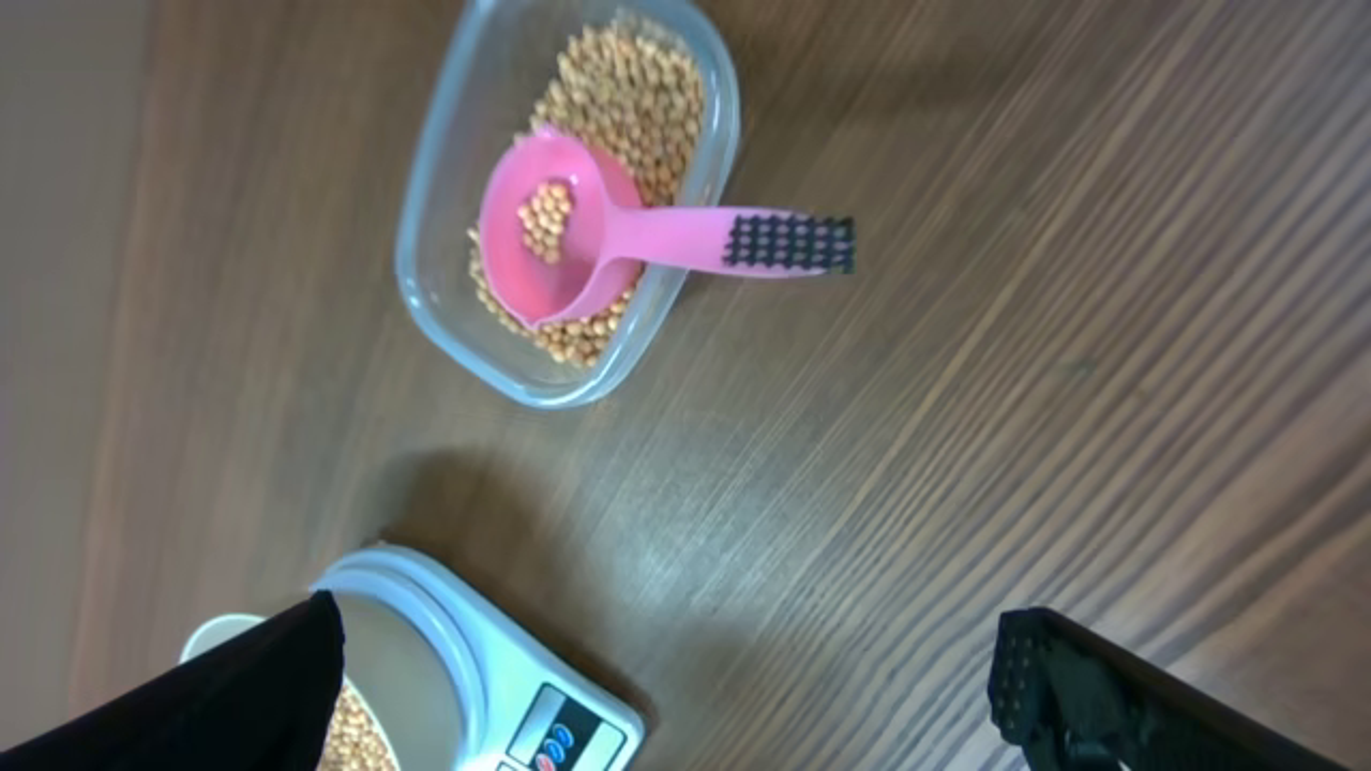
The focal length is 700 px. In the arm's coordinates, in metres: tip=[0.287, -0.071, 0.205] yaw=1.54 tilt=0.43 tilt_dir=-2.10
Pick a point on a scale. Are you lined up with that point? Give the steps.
Scale: at (545, 720)
Going straight down, the gripper lands at: (878, 358)
Gap right in the image ≈ -0.164 m
Gap up in the image ≈ -0.217 m
Image right, in the arm's axes = (cos(yaw), sin(yaw)) = (cos(1.54), sin(1.54)) = (0.031, 1.000)
Image up, in the arm's axes = (-sin(yaw), cos(yaw)) = (-1.000, 0.031)
Move = gap right · image right + gap up · image up = -0.164 · (0.031, 1.000) + (-0.217) · (-1.000, 0.031) = (0.212, -0.171) m
New position = tip + move = (0.287, -0.071) + (0.212, -0.171) = (0.499, -0.242) m
Length of the move = √(0.212² + (-0.171)²) = 0.272 m
Lined up (within 0.02 m)? 0.272 ≥ 0.02, so no
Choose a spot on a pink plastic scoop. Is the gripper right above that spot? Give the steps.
Pink plastic scoop: at (720, 238)
Going straight down, the gripper lands at: (878, 358)
Gap right in the image ≈ -0.044 m
Gap up in the image ≈ 0.050 m
Image right, in the arm's axes = (cos(yaw), sin(yaw)) = (cos(1.54), sin(1.54)) = (0.031, 1.000)
Image up, in the arm's axes = (-sin(yaw), cos(yaw)) = (-1.000, 0.031)
Move = gap right · image right + gap up · image up = -0.044 · (0.031, 1.000) + 0.050 · (-1.000, 0.031) = (-0.051, -0.042) m
New position = tip + move = (0.287, -0.071) + (-0.051, -0.042) = (0.236, -0.113) m
Length of the move = √((-0.051)² + (-0.042)²) = 0.066 m
Lined up (within 0.02 m)? 0.066 ≥ 0.02, so no
